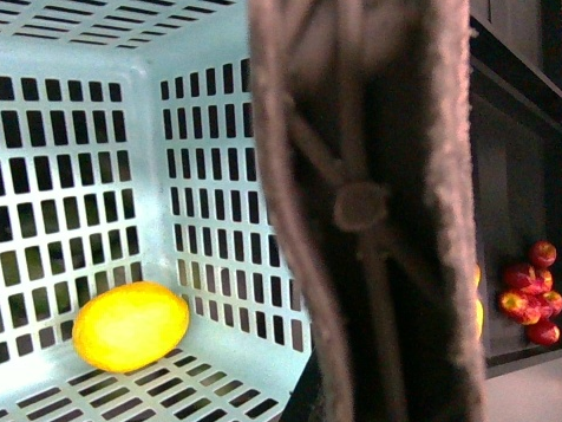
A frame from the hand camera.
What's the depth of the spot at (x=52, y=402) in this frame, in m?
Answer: 0.295 m
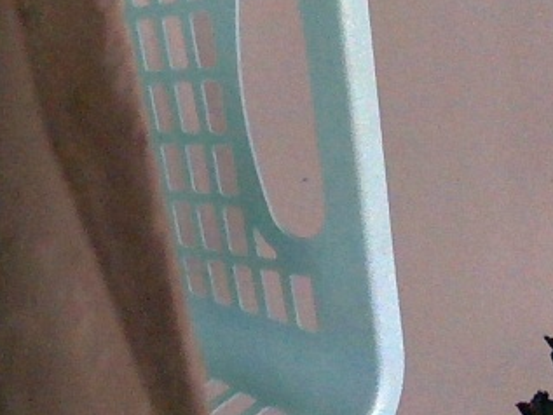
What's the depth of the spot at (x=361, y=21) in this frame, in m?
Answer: 0.243 m
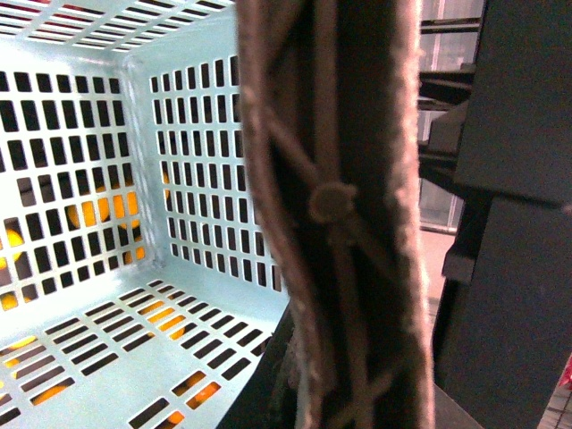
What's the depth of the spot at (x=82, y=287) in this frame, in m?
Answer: 0.308 m
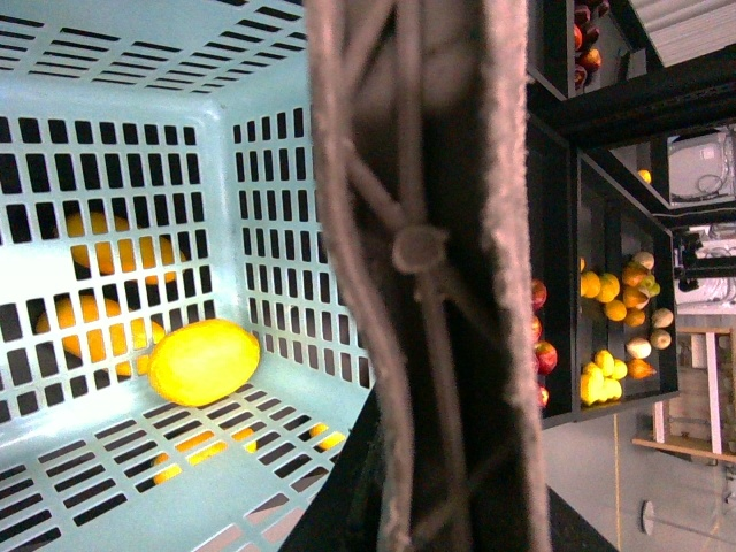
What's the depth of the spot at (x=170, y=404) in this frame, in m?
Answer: 0.328 m
